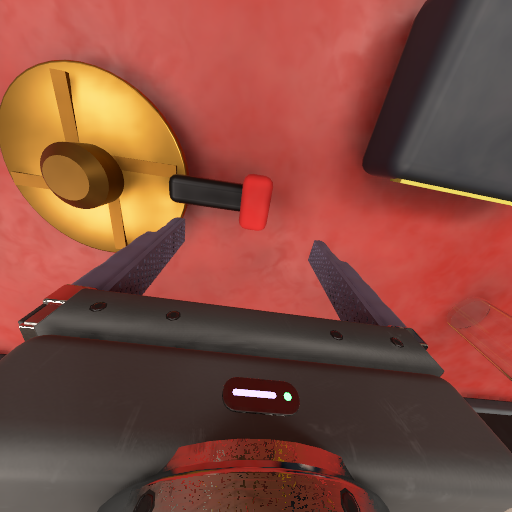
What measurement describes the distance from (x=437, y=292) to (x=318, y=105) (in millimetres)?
323

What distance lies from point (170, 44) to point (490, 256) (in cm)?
46.9

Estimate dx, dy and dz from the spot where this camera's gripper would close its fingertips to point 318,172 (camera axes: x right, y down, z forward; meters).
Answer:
(0.079, -0.081, 0.030)

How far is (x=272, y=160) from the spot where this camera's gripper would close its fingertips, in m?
0.098

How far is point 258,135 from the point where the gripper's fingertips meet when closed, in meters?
0.115

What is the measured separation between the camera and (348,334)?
7.6cm

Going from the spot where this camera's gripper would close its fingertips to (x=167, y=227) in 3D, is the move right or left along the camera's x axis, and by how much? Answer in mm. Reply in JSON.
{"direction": "left", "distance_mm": 66}

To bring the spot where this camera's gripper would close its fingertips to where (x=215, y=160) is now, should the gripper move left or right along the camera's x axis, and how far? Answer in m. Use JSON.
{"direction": "left", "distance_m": 0.039}

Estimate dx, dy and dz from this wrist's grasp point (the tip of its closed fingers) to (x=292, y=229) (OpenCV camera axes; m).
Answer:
(0.054, -0.019, 0.060)

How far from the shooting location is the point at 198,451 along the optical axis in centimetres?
3.8

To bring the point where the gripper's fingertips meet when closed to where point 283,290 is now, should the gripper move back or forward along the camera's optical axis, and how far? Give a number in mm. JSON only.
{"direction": "forward", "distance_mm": 103}

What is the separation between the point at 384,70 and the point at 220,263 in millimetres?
273

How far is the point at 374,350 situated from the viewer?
0.235 ft

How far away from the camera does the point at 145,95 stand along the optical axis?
0.203 meters

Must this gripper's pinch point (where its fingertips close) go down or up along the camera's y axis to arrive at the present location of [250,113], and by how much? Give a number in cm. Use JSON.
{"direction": "up", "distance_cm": 13.1}

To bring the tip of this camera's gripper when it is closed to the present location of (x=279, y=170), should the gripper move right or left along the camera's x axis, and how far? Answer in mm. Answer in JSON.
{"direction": "right", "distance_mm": 33}

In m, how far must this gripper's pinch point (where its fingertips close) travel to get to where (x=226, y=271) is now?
0.101

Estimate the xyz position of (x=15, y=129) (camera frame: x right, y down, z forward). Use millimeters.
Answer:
(-222, -117, 189)

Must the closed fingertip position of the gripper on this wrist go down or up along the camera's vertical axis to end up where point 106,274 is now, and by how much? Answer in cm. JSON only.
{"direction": "down", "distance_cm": 2.5}

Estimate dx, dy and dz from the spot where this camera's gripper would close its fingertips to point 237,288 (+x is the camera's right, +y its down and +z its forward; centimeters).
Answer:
(-2.2, 6.5, 10.0)
